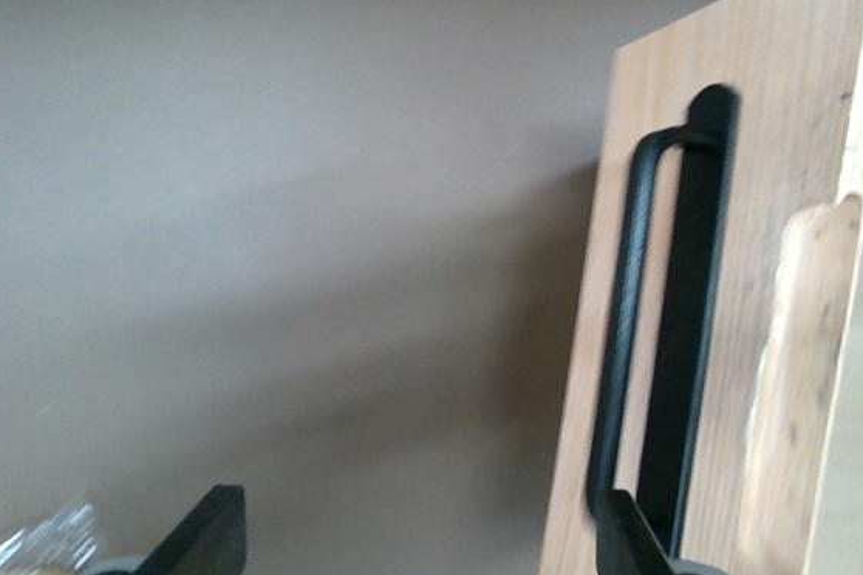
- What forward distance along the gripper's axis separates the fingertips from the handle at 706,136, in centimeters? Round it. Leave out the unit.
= 8
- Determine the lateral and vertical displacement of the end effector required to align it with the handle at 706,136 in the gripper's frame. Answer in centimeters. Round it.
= right by 11; up by 9
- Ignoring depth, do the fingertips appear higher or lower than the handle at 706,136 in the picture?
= lower
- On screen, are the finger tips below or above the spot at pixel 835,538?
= above
